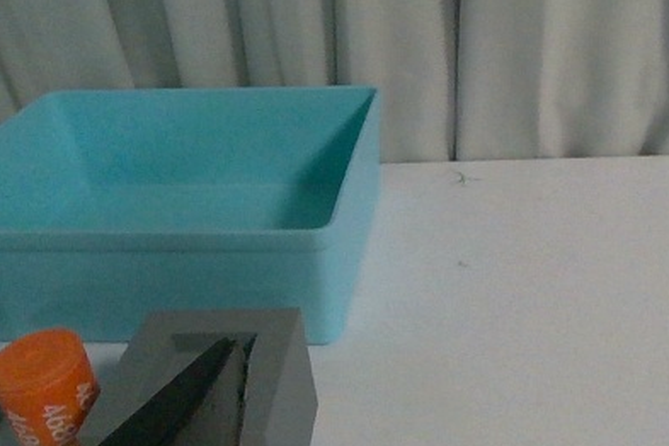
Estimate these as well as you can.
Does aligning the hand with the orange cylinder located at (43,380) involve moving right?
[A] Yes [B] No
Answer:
B
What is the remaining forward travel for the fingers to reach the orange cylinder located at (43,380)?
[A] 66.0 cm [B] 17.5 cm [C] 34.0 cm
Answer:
B
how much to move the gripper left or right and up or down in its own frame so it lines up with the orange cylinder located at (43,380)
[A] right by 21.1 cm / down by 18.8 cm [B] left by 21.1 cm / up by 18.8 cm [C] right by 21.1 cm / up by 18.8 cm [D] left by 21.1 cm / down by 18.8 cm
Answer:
D
